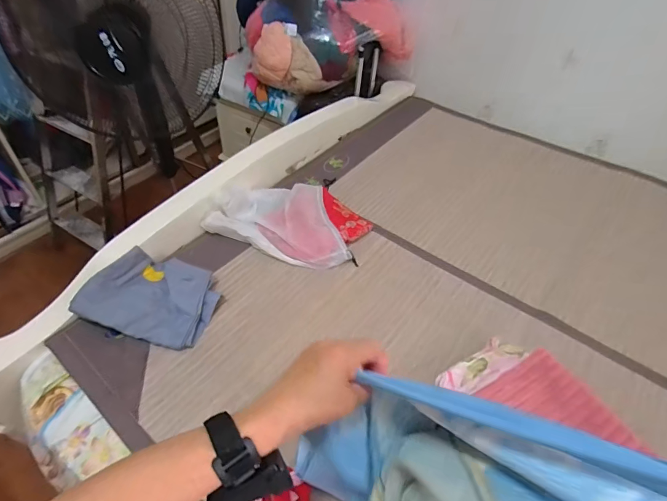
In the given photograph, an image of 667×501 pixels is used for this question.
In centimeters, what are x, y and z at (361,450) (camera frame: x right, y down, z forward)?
(2.7, 20.0, 39.9)

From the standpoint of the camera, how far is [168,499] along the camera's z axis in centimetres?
28.5

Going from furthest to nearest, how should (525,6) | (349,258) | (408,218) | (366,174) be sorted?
(525,6), (366,174), (408,218), (349,258)

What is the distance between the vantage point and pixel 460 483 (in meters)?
0.318

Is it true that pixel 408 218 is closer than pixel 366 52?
Yes

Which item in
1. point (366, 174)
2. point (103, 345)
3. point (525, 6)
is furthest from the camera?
point (525, 6)

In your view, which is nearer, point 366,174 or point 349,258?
point 349,258

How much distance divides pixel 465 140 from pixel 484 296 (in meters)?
0.636

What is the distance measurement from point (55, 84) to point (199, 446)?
153.5 cm

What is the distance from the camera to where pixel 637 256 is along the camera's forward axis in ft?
3.408

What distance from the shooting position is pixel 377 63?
60.17 inches

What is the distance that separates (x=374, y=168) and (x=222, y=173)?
19.05 inches

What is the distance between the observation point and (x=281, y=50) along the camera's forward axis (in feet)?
4.557

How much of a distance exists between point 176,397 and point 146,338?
0.143 metres

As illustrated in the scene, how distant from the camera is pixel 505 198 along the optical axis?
115.0 cm

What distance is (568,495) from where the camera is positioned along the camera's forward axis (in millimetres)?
250

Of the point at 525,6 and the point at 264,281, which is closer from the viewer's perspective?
the point at 264,281

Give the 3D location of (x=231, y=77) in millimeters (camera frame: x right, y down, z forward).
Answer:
(-478, -801, 1789)

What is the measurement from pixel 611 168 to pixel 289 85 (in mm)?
1123

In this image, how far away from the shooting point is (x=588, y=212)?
44.61 inches

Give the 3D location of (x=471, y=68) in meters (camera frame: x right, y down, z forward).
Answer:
(0.525, -0.703, 1.583)

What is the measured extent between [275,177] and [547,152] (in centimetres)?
92.1

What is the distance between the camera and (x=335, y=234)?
962 mm
